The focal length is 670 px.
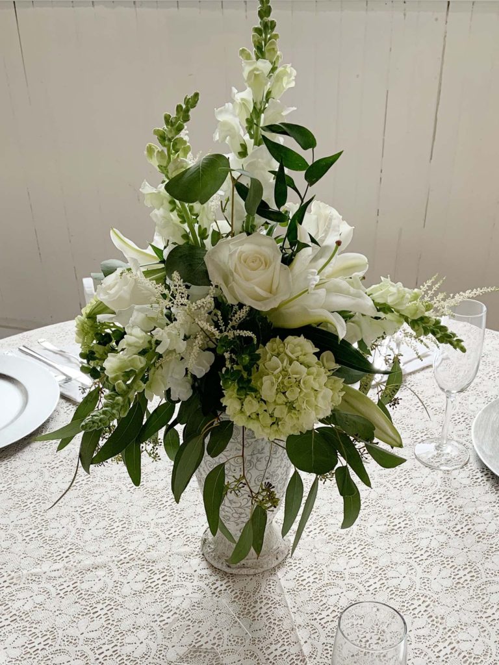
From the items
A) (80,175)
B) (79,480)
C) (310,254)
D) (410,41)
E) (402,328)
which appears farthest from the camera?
(80,175)

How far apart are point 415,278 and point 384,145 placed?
497 millimetres

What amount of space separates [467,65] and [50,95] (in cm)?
143

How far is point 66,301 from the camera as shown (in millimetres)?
2760

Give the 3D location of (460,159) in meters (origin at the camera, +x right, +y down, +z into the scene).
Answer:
(0.71, -0.58, 2.23)

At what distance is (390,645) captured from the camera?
596mm

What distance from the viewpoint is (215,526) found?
75cm

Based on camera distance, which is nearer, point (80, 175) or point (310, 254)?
point (310, 254)

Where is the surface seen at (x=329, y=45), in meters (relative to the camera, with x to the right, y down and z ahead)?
(0.26, -0.93, 2.15)

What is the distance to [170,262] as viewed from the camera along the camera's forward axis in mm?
706

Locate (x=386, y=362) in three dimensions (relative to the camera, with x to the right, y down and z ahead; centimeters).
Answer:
(17, 4, 82)

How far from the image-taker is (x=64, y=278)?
2.71 metres

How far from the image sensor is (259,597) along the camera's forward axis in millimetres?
823

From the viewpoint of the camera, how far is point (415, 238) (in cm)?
238

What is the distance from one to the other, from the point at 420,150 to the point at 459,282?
0.50 metres

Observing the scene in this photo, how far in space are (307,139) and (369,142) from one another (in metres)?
1.66

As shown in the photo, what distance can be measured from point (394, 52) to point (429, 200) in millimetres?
505

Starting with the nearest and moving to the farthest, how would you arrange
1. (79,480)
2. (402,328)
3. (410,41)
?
(402,328) → (79,480) → (410,41)

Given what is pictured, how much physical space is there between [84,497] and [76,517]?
4 centimetres

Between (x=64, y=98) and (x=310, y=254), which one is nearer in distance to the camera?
(x=310, y=254)

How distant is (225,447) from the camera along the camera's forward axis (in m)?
0.75

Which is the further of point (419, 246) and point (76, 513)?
point (419, 246)

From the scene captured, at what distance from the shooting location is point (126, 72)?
2307mm
